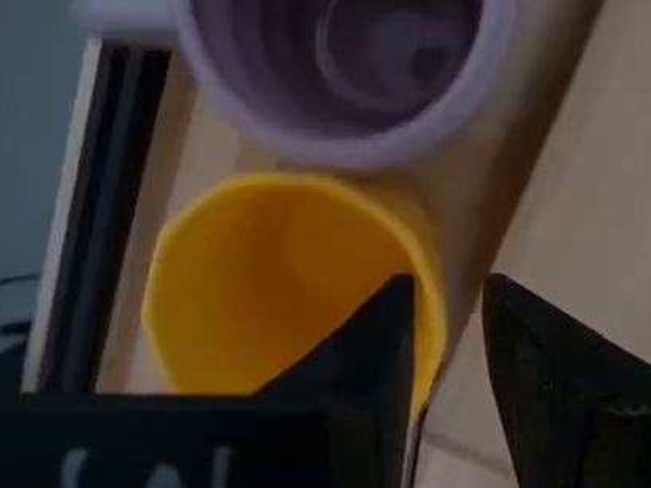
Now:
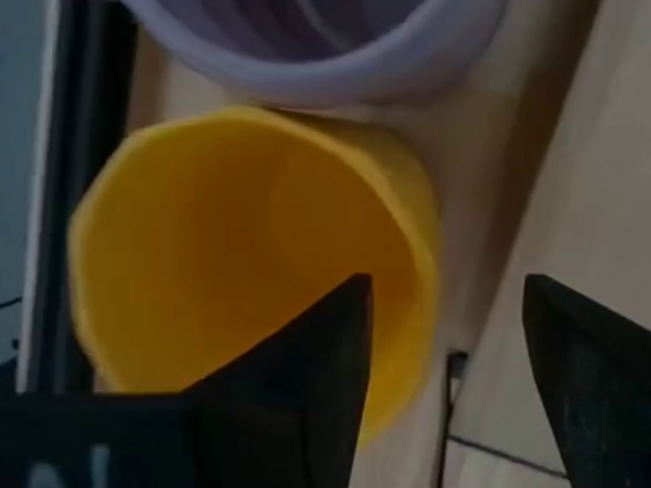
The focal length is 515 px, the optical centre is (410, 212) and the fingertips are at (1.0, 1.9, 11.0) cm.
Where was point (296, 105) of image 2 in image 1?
[320, 166]
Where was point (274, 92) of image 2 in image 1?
[307, 160]
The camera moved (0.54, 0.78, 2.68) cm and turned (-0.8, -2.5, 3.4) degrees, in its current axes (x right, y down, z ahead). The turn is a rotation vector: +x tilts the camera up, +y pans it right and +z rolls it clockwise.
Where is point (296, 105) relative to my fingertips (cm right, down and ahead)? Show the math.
Same point in image 1: (320, 166)
Lens distortion: small
With the camera's turn undone = (320, 166) rotated by (0.8, 2.5, -3.4) degrees = (340, 164)
Parallax in y = 164 − 105 = 59 px
Pixels from centre = 164 − 212 = -48 px
Depth = (focal length × move down − pixels from centre × move ahead) / parallax = (515 × 0.78 − (-48) × 2.68) / 59 = (401.7 − (-128.64)) / 59 = 530.34 / 59 = 9.0 cm
Right of the camera = (x − centre x) × depth / focal length = (296 − 410) × 9.0 / 515 = -2.0 cm
Down from the camera = (y − centre y) × depth / focal length = (105 − 212) × 9.0 / 515 = -1.9 cm
From the fingertips = (right, down, depth) − fingertips = (-2.0, -1.9, 9.0) − (1.0, 1.9, 11.0) = (-3.0, -3.8, -2.0) cm
Between the fingers? no
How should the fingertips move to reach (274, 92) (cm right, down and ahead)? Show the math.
Same point in image 1: (307, 160)
Lens distortion: small
With the camera's turn undone = (307, 160) rotated by (0.8, 2.5, -3.4) degrees = (327, 159)
Parallax in y = 159 − 92 = 67 px
Pixels from centre = 159 − 212 = -53 px
Depth = (focal length × move down − pixels from centre × move ahead) / parallax = (515 × 0.78 − (-53) × 2.68) / 67 = (401.7 − (-142.04)) / 67 = 543.74 / 67 = 8.1 cm
Right of the camera = (x − centre x) × depth / focal length = (274 − 410) × 8.1 / 515 = -2.1 cm
Down from the camera = (y − centre y) × depth / focal length = (92 − 212) × 8.1 / 515 = -1.9 cm
From the fingertips = (right, down, depth) − fingertips = (-2.1, -1.9, 8.1) − (1.0, 1.9, 11.0) = (-3.1, -3.8, -2.9) cm
Between the fingers? no
